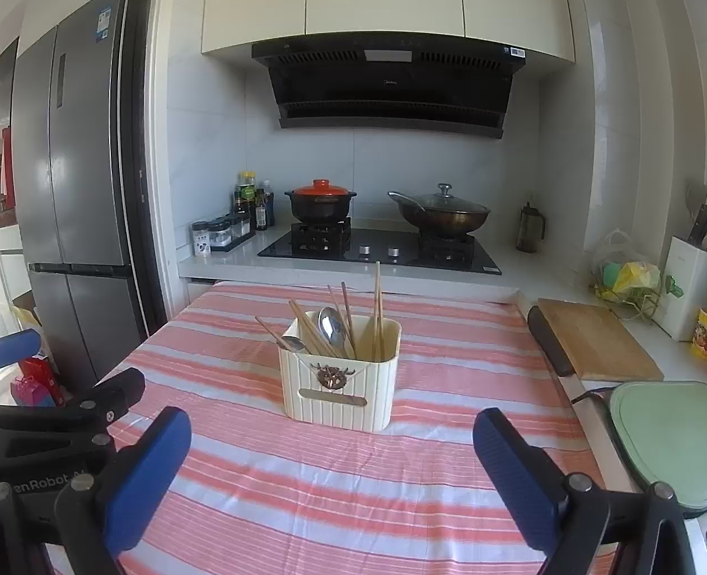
Need to know if the lidded wok at <443, 214> is further from the camera than the surface at <373, 402>. True or false?
True.

The red-lidded pot at <321, 200> vs the holder at <340, 370>, which is nearer the lens? Answer in a sentence.
The red-lidded pot at <321, 200> and the holder at <340, 370> differ in depth, and the closer of them is the holder.

How much more distant than the wooden cutting board at <597, 340> is the surface at <421, 295> in millimeters? Answer in a sentence.
The range offset of the surface at <421, 295> beyond the wooden cutting board at <597, 340> is 347 mm.

Please give distance of the holder at <340, 370> from the lidded wok at <443, 214>. [millimeters] Answer in a sentence.
The distance of the holder at <340, 370> from the lidded wok at <443, 214> is about 718 mm.

Range to the surface at <267, 479> in millimeters? Answer in a sentence.
Along the camera's viewing axis, the surface at <267, 479> is 375 mm out.

How much more remote from the camera is the surface at <89, 269> than the surface at <272, 456> in millimeters? Answer in a sentence.
The front-to-back separation from the surface at <272, 456> back to the surface at <89, 269> is 592 mm.

